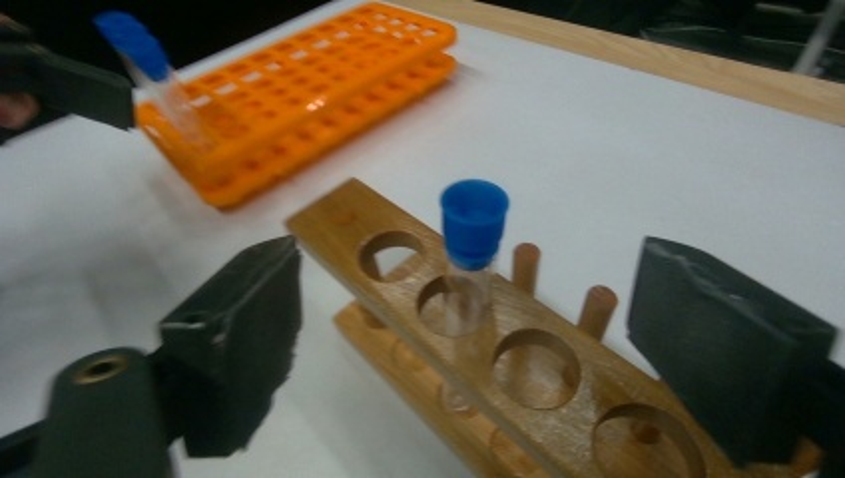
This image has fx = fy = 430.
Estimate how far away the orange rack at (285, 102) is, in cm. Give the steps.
Physical span ≈ 23.7 cm
Edges: (170, 163), (454, 30)
Span in the image = √((454 - 170)² + (163 - 30)²) = 314 px
Distance from the camera = focal length × physical span / span in the image = 430 × 23.7 / 314 = 32.5 cm
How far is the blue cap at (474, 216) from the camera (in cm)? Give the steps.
Physical span ≈ 2.2 cm
Edges: (474, 180), (474, 269)
Span in the image = 269 - 180 = 89 px
Distance from the camera = focal length × physical span / span in the image = 430 × 2.2 / 89 = 10.6 cm
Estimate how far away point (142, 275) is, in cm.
27.7
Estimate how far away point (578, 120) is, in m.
0.33
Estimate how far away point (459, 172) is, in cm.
30.6
